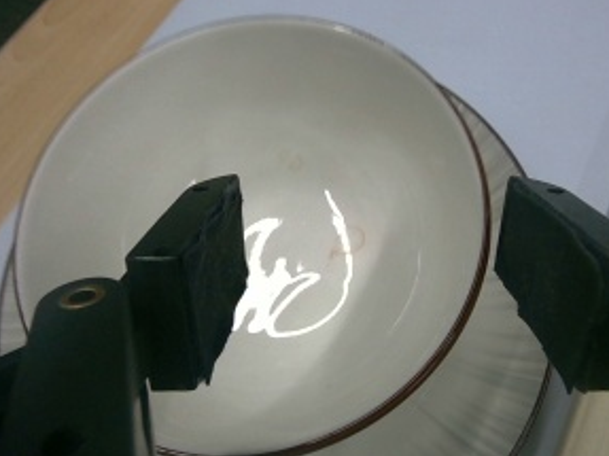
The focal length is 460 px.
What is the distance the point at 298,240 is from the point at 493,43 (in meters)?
0.128

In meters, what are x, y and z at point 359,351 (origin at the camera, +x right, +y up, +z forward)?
(0.019, -0.042, 0.156)

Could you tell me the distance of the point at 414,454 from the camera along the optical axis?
0.140 m

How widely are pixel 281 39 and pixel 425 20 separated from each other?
0.366ft

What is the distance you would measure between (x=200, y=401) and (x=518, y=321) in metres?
0.107

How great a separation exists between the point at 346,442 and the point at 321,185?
9.0 cm

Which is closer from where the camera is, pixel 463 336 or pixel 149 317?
pixel 149 317

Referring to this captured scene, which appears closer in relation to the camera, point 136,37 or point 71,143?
point 71,143

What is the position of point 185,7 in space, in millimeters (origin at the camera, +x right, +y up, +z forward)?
(-60, 112, 239)

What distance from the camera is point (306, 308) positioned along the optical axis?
0.171m

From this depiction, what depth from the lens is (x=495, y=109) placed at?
0.626 feet

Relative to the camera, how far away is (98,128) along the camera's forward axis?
0.447ft

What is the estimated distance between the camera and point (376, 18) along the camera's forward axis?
0.714 ft

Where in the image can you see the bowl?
[253,230]

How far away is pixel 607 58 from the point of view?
0.191m

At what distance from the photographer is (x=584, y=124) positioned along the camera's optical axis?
18.2cm

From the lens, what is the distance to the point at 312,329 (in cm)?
16.7

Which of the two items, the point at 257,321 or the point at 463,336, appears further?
the point at 257,321
